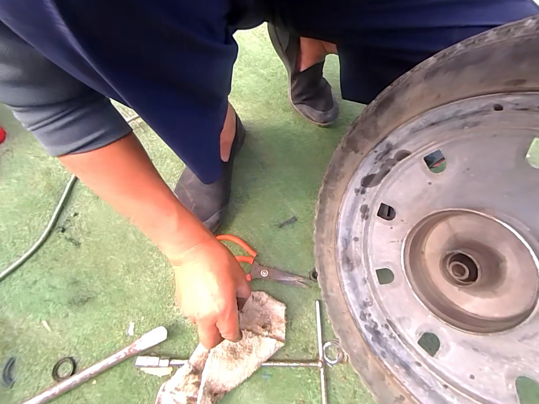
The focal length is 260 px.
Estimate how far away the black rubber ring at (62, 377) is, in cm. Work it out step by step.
Opposite edges: (51, 374), (76, 362)
Physical span ≈ 4.1 cm
Apparent span = √((76 − 51)² + (374 − 362)²) = 28 px
Depth = focal length × physical span ÷ apparent span = 260 × 4.1 ÷ 28 = 38.1 cm
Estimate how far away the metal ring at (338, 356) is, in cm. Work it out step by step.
Opposite edges: (333, 339), (333, 365)
Physical span ≈ 4.1 cm
Apparent span = 365 − 339 = 26 px
Depth = focal length × physical span ÷ apparent span = 260 × 4.1 ÷ 26 = 41.0 cm
